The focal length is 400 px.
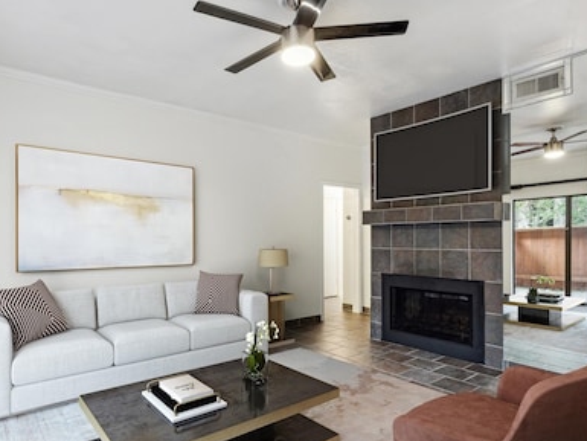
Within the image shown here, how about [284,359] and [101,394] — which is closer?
[101,394]

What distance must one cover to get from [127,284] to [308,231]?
2.82 meters

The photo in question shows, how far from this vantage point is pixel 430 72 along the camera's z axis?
13.0 ft

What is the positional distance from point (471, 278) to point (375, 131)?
2.15 meters

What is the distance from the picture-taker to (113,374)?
10.1ft

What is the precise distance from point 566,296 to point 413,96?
8.33 feet

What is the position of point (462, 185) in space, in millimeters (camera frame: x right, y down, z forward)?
(1765, -355, 4384)

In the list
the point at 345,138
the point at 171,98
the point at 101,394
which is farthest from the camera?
the point at 345,138

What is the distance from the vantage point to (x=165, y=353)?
3407mm

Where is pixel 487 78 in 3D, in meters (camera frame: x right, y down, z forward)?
(1.88, -1.38, 4.15)

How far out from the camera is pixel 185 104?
4.63 m

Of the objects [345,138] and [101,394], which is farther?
[345,138]

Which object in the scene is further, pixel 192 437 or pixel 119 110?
pixel 119 110

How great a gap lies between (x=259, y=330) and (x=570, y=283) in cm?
314

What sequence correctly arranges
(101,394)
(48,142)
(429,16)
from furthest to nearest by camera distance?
(48,142), (429,16), (101,394)

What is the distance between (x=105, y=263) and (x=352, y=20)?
3208mm

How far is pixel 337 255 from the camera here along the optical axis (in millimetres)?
7663

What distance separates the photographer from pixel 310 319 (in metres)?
5.96

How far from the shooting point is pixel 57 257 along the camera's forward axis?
3671 mm

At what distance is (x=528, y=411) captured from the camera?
1362 mm

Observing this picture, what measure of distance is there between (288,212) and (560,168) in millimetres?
3179

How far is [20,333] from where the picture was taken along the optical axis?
9.52 ft

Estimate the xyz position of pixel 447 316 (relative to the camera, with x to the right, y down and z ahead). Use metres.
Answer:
(1.73, 1.11, 4.64)
